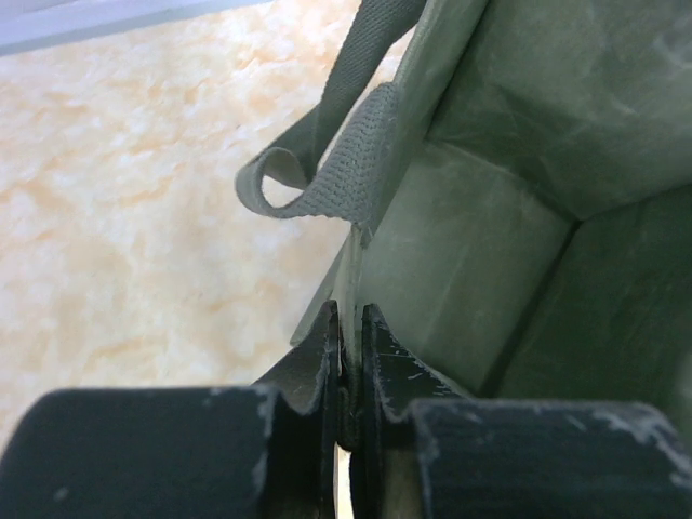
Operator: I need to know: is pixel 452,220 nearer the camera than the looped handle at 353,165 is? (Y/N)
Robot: N.
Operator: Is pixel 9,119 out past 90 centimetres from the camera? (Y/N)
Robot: N.
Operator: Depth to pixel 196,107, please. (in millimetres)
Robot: Around 428 millimetres.
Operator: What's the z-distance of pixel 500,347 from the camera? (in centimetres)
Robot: Around 33.6 centimetres.
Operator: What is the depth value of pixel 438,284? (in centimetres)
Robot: Around 33.7 centimetres.
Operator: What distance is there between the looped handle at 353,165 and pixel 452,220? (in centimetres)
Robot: Around 22.3 centimetres.
